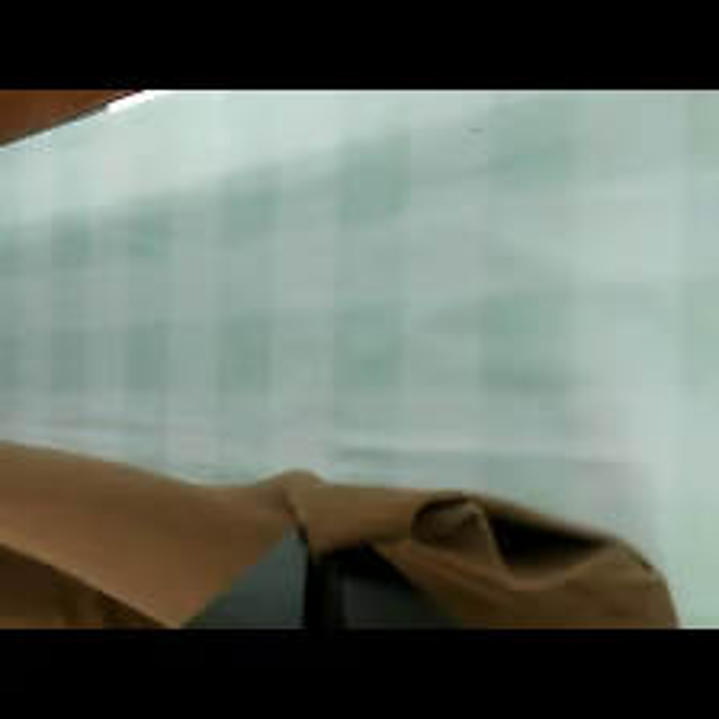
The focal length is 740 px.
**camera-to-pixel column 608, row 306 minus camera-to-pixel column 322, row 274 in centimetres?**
-8.3

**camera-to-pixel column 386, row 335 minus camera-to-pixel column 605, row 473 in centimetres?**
6.3

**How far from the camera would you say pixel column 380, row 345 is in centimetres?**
36.7

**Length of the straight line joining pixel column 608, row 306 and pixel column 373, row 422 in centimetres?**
12.1

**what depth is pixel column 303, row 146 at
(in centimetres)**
40.0

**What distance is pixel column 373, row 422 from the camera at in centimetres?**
36.6

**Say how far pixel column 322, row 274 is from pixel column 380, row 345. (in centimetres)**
5.3

